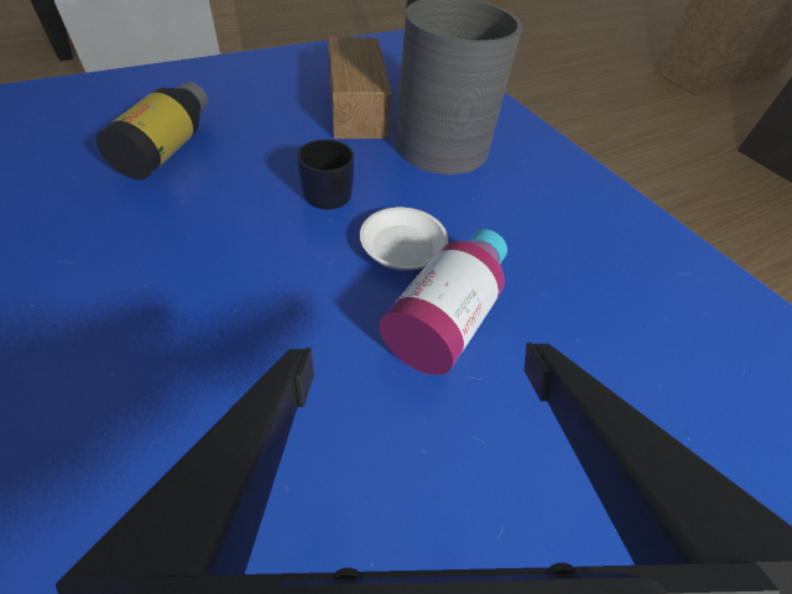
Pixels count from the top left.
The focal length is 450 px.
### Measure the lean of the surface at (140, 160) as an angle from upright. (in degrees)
1°

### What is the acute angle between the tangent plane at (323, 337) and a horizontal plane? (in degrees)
0°

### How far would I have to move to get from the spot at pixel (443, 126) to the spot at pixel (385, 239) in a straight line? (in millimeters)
125 millimetres

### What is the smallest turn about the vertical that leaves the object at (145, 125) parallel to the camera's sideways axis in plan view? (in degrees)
75°

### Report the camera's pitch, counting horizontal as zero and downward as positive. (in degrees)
50°

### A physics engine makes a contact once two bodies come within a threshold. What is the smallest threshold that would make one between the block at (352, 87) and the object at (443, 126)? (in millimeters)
7 millimetres

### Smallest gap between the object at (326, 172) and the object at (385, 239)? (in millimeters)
36 millimetres

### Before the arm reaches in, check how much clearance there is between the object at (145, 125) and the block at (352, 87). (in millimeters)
127 millimetres

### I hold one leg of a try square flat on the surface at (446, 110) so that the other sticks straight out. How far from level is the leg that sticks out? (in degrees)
0°

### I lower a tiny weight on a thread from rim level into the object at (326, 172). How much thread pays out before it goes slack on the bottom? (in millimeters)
39 millimetres

